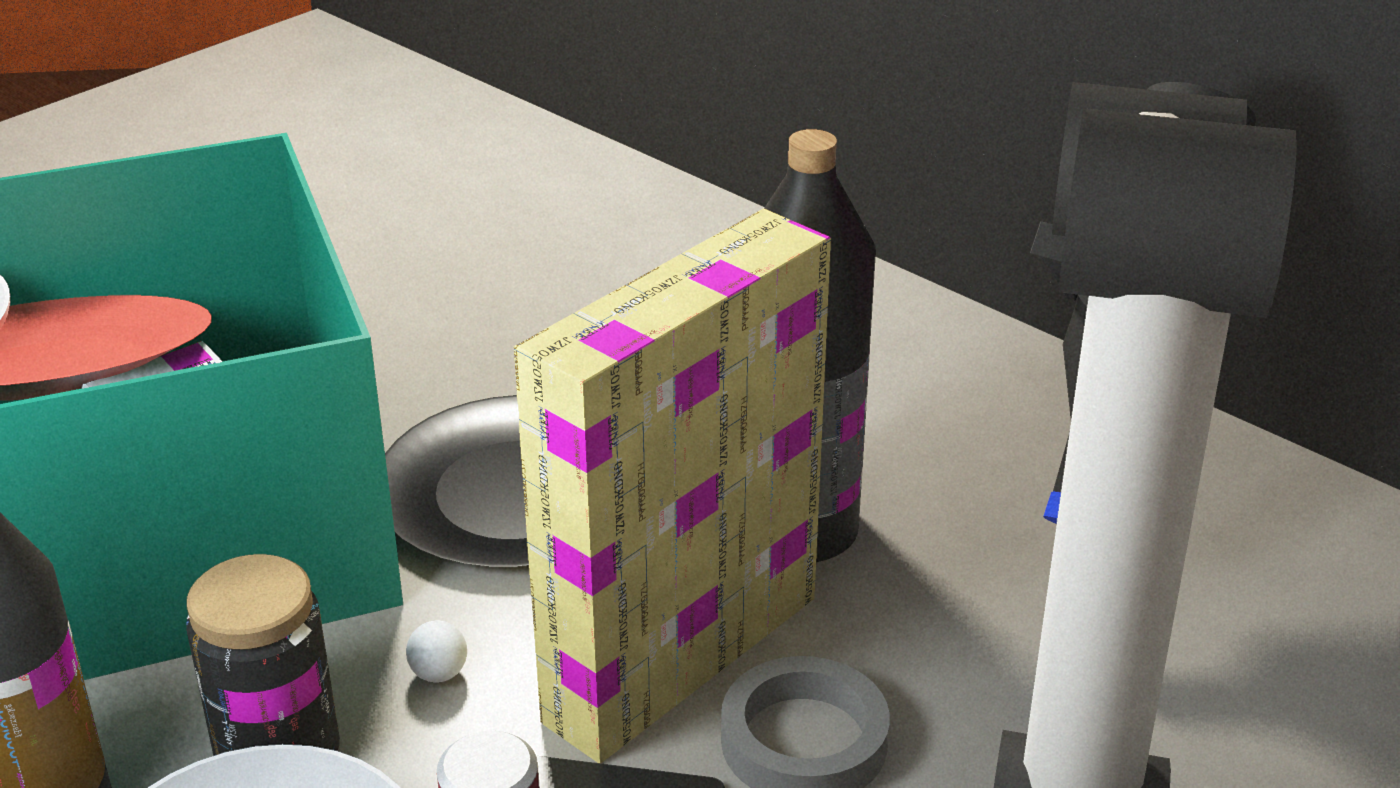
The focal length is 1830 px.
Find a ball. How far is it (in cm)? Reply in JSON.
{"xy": [436, 651], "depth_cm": 117.8}
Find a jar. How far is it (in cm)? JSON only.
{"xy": [261, 656], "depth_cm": 105.5}
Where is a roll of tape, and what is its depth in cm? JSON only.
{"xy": [813, 686], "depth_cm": 118.2}
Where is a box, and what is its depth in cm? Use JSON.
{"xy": [672, 475], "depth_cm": 107.6}
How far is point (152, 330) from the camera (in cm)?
129.6
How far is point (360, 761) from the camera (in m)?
1.06
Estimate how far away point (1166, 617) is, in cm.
87.3
